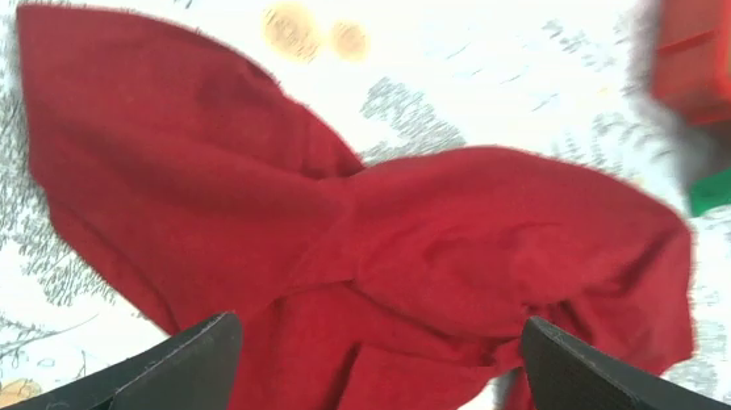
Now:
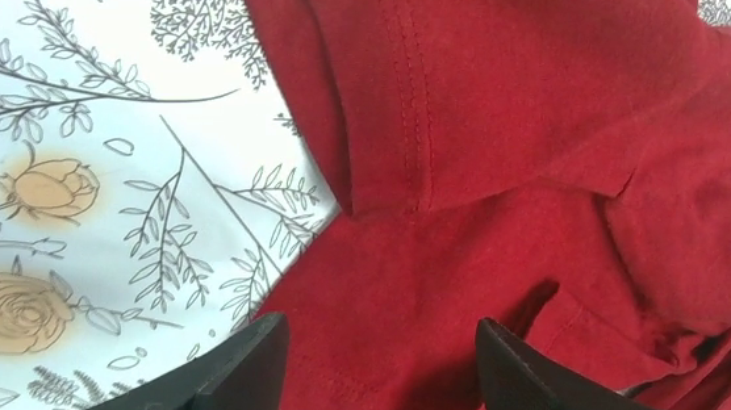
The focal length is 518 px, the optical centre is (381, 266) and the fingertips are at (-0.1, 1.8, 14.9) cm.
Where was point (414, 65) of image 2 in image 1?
[186, 262]
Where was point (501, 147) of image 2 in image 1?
[254, 282]
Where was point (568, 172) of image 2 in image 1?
[308, 277]
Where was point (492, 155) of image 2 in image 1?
[251, 288]
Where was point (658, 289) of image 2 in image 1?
[433, 321]
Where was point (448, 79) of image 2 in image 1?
[208, 261]
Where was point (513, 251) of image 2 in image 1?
[312, 334]
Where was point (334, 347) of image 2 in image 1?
out of view
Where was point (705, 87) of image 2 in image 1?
[358, 205]
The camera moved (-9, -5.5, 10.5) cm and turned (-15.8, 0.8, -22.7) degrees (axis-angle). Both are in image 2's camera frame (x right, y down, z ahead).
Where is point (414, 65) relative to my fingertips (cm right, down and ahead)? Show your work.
Match in image 1: (186, 262)
Lens distortion: small
With the camera's turn undone = (186, 262) rotated by (15.8, -0.8, 22.7) degrees = (212, 35)
Shift in x = 212 - 414 = -202 px
Pixels from centre = 212 - 381 = -169 px
Depth = (focal length * move right - pixels from centre * move ahead) / shift = (518 * (-9) - (-169) * 10.5) / (-202) = (-4662 - (-1774.5)) / (-202) = -2887.5 / (-202) = 14.3 cm
Right of the camera = (x - centre x) * depth / focal length = (414 - 381) * 14.3 / 518 = 0.9 cm
Down from the camera = (y - centre y) * depth / focal length = (65 - 266) * 14.3 / 518 = -5.5 cm
From the fingertips = (right, down, depth) - fingertips = (0.9, -5.5, 14.3) - (-0.1, 1.8, 14.9) = (1.0, -7.3, -0.6) cm
Between the fingers? no
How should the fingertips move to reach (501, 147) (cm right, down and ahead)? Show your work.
Match in image 1: (254, 282)
Lens distortion: small
With the camera's turn undone = (254, 282) rotated by (15.8, -0.8, 22.7) degrees = (274, 85)
Shift in x = 274 - 501 = -227 px
Pixels from centre = 274 - 381 = -107 px
Depth = (focal length * move right - pixels from centre * move ahead) / shift = (518 * (-9) - (-107) * 10.5) / (-227) = (-4662 - (-1123.5)) / (-227) = -3538.5 / (-227) = 15.6 cm
Right of the camera = (x - centre x) * depth / focal length = (501 - 381) * 15.6 / 518 = 3.6 cm
Down from the camera = (y - centre y) * depth / focal length = (147 - 266) * 15.6 / 518 = -3.6 cm
From the fingertips = (right, down, depth) - fingertips = (3.6, -3.6, 15.6) - (-0.1, 1.8, 14.9) = (3.7, -5.4, 0.7) cm
Between the fingers? no
